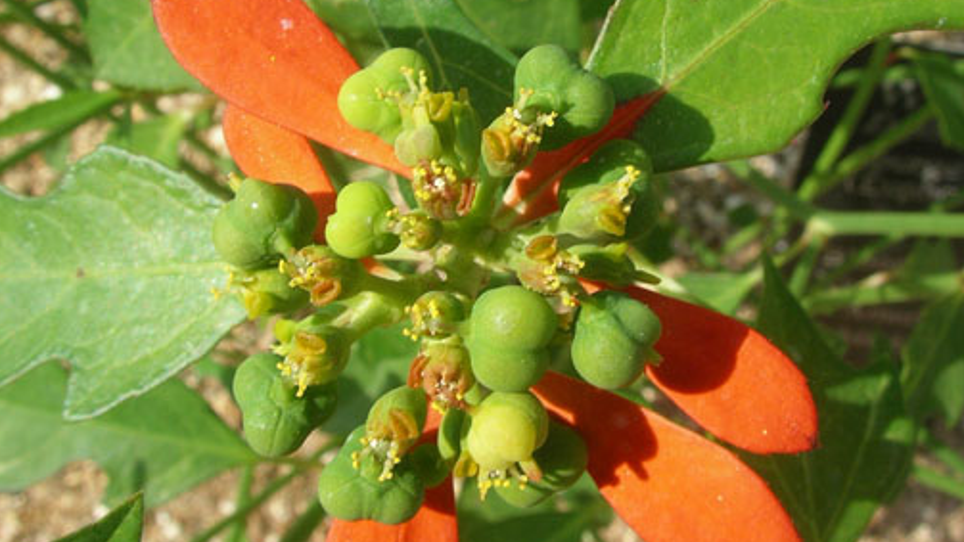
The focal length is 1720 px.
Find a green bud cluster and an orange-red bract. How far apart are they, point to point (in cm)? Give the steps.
Green bud cluster: pixel (449, 288), depth ≈ 9.5 cm
Orange-red bract: pixel (681, 489), depth ≈ 9.3 cm
Difference across the image ≈ 1.7 cm
Depth difference = 9.5 - 9.3 = 0.2 cm
Distance = sqrt(difference across the image^2 + depth difference^2) = sqrt(1.7^2 + 0.2^2) = 1.7 cm
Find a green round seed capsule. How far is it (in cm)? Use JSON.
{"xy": [278, 406], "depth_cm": 9.0}
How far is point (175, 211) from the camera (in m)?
0.10
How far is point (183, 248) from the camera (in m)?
0.10
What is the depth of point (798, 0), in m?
0.09
